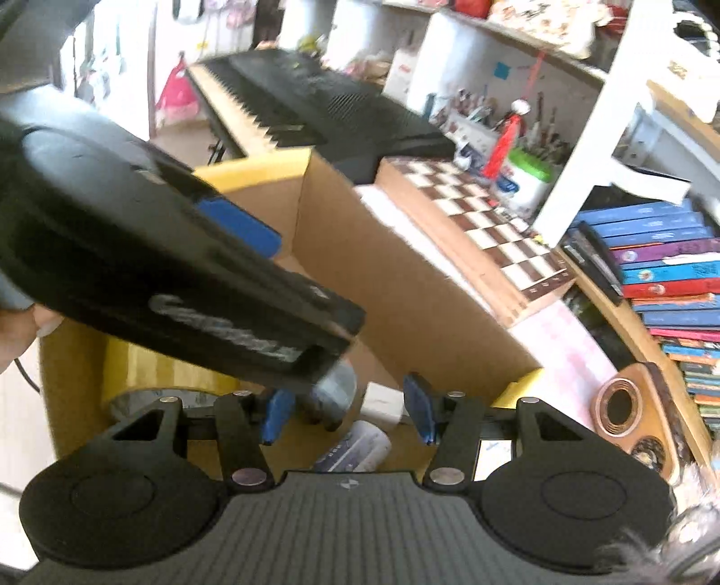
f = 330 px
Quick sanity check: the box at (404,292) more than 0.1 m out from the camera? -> yes
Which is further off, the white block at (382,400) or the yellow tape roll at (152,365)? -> the white block
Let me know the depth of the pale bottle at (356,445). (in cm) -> 19.4 cm
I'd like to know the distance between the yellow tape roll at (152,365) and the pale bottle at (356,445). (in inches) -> 5.0 in
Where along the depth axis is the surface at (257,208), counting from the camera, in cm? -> 26.5 cm
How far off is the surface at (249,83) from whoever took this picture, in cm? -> 68.4 cm
